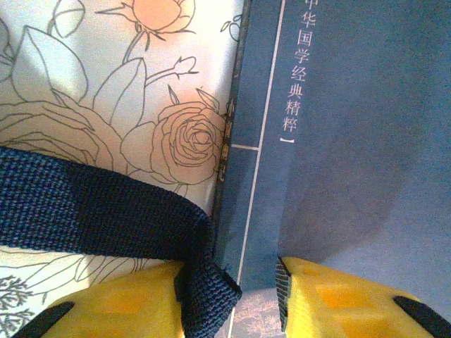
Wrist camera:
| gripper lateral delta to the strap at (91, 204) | Left: 3.7 cm |
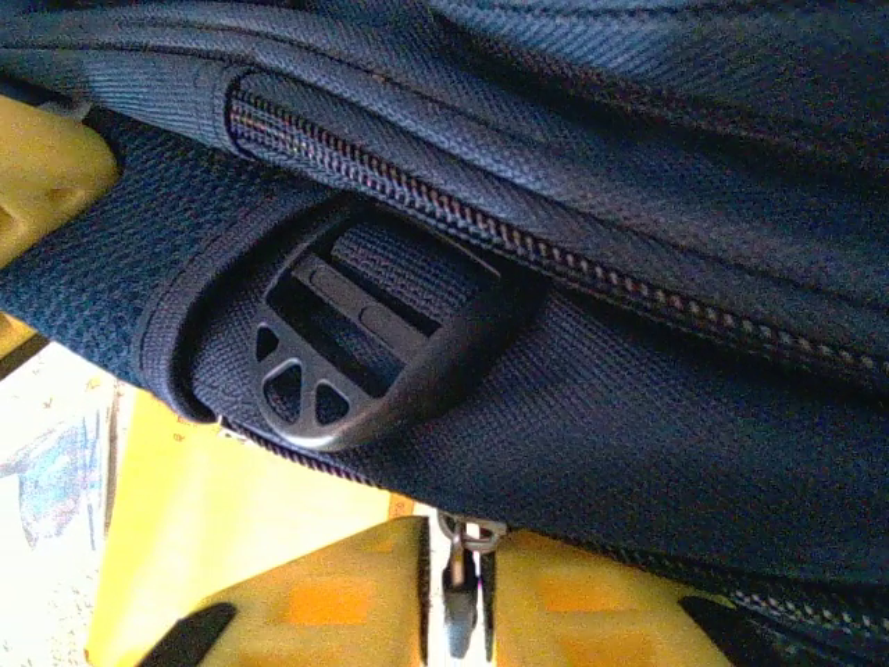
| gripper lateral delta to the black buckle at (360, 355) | Left: 1.3 cm |
